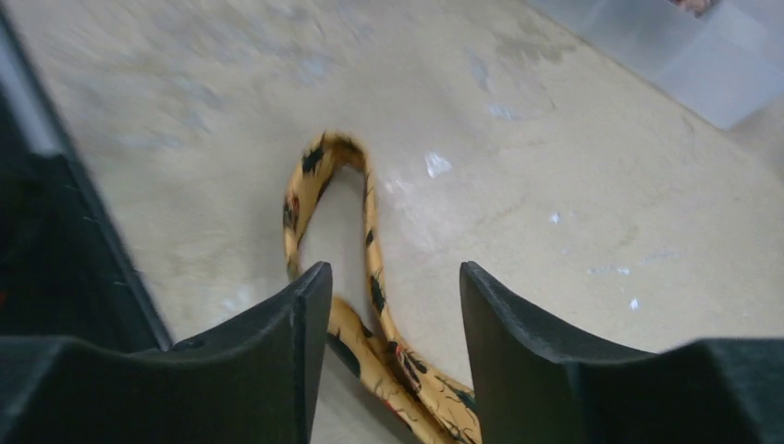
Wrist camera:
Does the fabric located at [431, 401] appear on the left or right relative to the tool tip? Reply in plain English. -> To center on the fabric located at [431, 401], the arm must translate right.
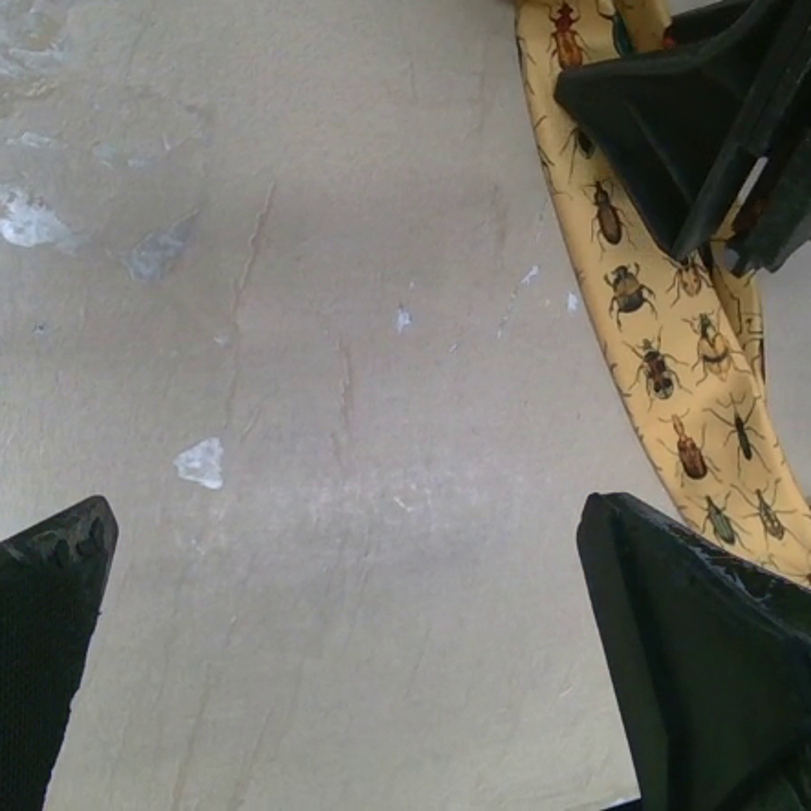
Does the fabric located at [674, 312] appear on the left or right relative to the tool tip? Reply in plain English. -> To center on the fabric located at [674, 312], the arm must translate right.
